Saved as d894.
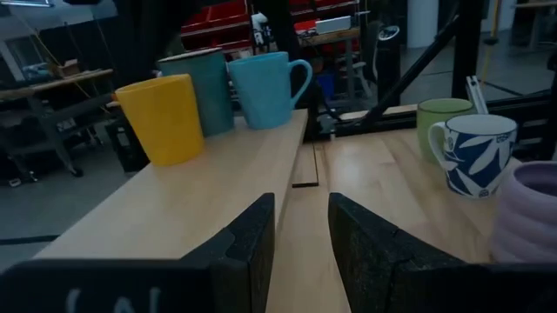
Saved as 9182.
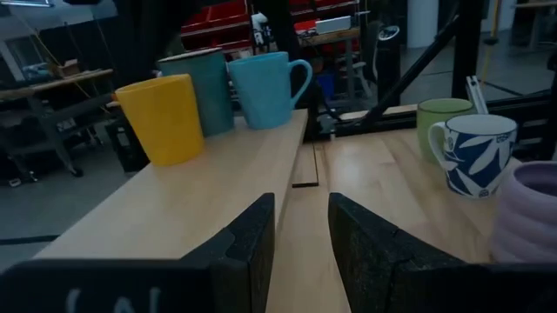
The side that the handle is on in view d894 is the right.
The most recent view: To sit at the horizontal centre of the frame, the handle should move left.
